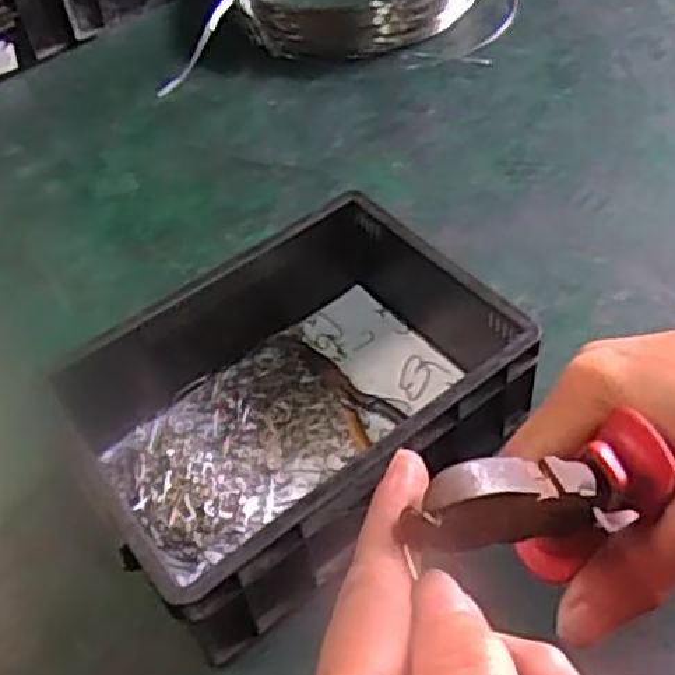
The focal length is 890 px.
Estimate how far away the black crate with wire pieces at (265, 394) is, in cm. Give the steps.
Edge pixels: (124, 566), (481, 280)
True size ≈ 38.7 cm
Apparent size = √((481 − 124)² + (566 − 280)²) = 457 px
Depth = focal length × true size ÷ apparent size = 890 × 38.7 ÷ 457 = 75.4 cm
